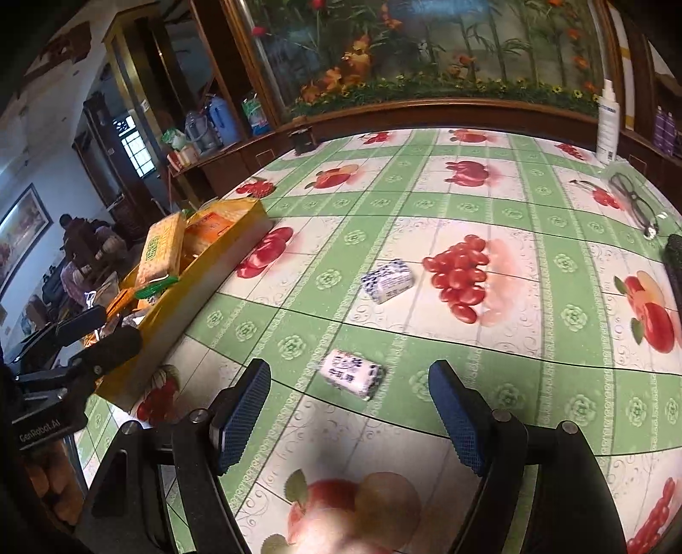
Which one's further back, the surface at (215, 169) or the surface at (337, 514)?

The surface at (215, 169) is deeper.

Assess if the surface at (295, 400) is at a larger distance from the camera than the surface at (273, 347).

nope

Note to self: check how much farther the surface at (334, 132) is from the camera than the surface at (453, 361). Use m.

Around 1.001 meters deeper.

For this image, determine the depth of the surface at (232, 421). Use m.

Somewhere near 0.072 meters.

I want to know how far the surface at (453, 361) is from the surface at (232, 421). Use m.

Somewhere around 0.125 meters.

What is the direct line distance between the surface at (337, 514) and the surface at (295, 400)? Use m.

About 0.078 meters, straight-line.

